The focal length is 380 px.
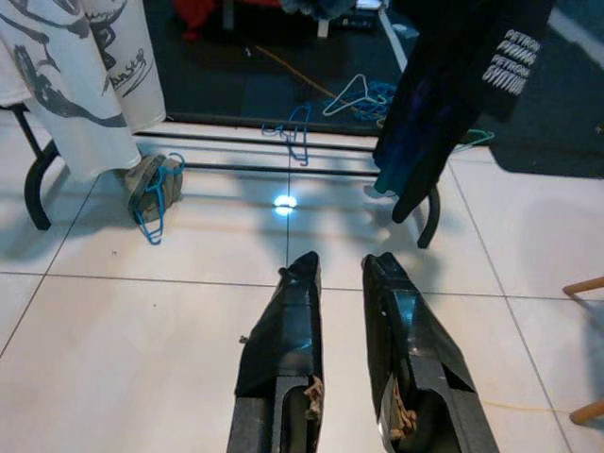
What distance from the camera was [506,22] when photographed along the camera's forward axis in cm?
54.4

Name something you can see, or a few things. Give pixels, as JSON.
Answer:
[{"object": "blue hanger", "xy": [152, 211]}]

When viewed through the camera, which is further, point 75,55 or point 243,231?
point 243,231

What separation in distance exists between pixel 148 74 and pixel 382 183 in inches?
22.39

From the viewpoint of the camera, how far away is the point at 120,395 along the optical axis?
2.275ft

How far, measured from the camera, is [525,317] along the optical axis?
0.865 meters

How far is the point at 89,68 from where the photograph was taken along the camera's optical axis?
659 mm

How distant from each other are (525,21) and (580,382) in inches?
27.89

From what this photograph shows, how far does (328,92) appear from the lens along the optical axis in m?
1.456

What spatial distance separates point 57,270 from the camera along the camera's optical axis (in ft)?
2.845

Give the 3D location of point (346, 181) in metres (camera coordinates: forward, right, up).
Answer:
(1.123, 0.132, 0.117)

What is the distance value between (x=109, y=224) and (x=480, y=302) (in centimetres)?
92.3

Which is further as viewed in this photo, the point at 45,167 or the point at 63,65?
the point at 45,167

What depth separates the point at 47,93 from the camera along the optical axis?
0.652 metres

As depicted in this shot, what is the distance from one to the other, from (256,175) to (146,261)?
0.397m

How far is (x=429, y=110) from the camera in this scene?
2.374ft

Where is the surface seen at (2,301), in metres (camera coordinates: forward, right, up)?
(0.812, -0.639, -0.171)
